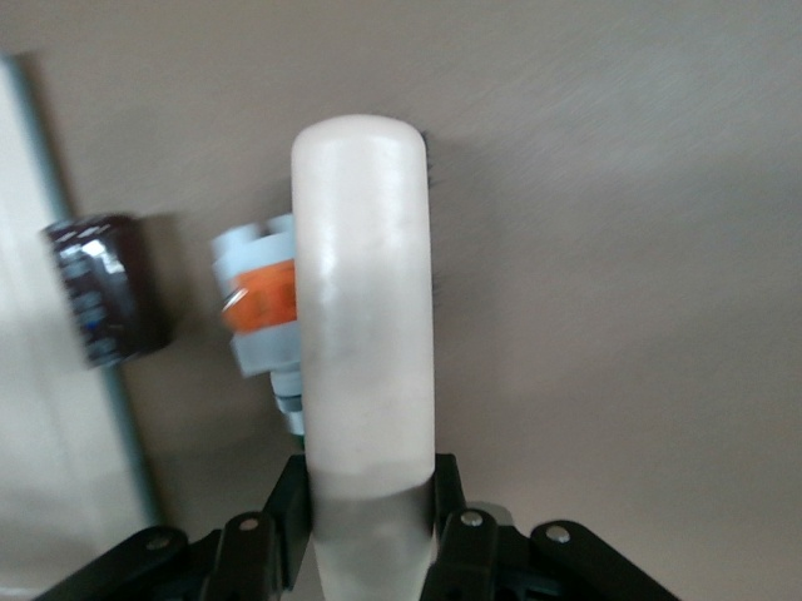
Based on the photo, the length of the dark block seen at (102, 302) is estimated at 2.0 inches.
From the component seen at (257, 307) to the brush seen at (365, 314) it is 1.8 inches.
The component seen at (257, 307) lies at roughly 6.1 inches from the camera.
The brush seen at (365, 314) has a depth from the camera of 5.1 inches.
